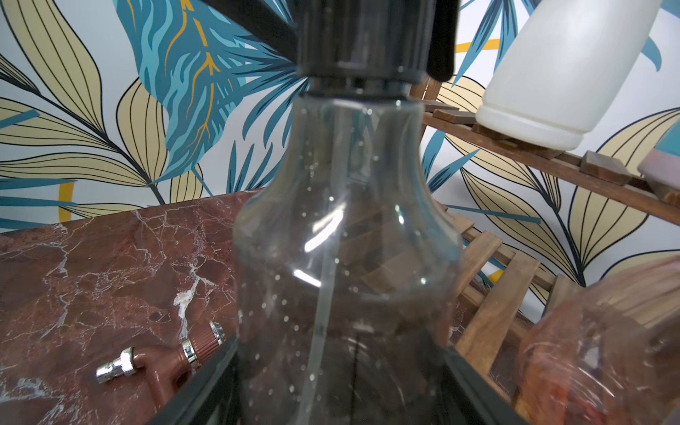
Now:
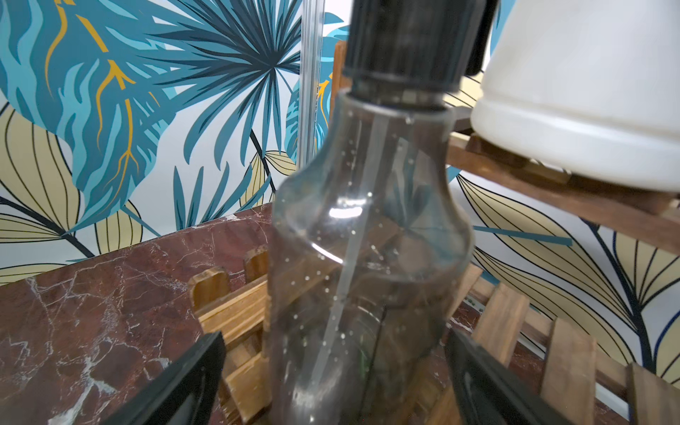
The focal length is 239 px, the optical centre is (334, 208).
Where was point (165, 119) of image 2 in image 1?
[234, 102]
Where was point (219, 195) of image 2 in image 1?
[262, 169]
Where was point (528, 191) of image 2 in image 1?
[499, 151]
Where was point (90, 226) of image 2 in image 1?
[168, 180]
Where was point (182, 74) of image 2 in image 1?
[253, 67]
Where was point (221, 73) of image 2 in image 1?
[280, 69]
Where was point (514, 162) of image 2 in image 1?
[494, 136]
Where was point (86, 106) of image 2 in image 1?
[185, 85]
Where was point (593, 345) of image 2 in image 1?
[536, 262]
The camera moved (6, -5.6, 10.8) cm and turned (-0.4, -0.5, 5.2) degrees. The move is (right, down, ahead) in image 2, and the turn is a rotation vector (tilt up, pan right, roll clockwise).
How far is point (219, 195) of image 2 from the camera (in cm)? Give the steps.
Match in image 1: (262, 169)
Lens distortion: small
With the camera's turn undone = (262, 169) rotated by (0.4, 0.5, -5.2) degrees = (261, 174)
Parallax in x = 261 - 219 = 42 px
Pixels from centre = 261 - 334 = -73 px
Depth = (focal length * move right - pixels from centre * move ahead) / parallax = (239 * 6 - (-73) * 10.8) / 42 = (1434 - (-788.4)) / 42 = 2222.4 / 42 = 52.9 cm
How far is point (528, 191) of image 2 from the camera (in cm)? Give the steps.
Match in image 1: (499, 151)
Lens distortion: small
With the camera's turn undone = (499, 151) rotated by (0.4, 0.5, -5.2) degrees = (496, 134)
Parallax in y = 134 - 191 = -57 px
Pixels from centre = 134 - 208 = -74 px
Depth = (focal length * move down - pixels from centre * move ahead) / parallax = (239 * (-5.6) - (-74) * 10.8) / (-57) = (-1338.4 - (-799.2)) / (-57) = -539.2 / (-57) = 9.5 cm
